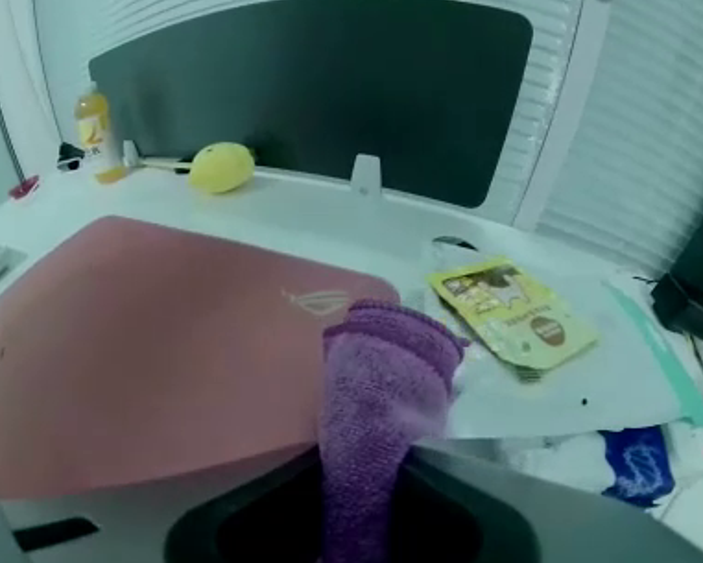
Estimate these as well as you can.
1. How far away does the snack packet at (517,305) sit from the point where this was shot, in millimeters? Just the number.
158
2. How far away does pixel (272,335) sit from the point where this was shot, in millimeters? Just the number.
192
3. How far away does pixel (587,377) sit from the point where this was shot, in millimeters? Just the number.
119
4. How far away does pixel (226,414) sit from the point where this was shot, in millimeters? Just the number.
144
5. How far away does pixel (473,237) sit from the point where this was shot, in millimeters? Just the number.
321
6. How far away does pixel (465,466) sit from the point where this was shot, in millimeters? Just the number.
70
